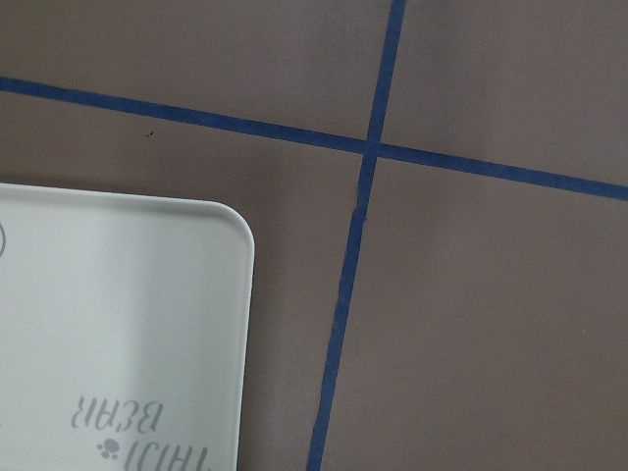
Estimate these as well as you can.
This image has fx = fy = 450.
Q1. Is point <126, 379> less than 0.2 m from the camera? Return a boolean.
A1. false

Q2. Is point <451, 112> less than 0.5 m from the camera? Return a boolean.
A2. true

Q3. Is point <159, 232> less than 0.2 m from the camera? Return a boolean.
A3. false

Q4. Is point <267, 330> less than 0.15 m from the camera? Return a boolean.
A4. false

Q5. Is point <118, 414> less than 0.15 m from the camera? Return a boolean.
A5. false

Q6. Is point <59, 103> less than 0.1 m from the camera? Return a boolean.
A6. false

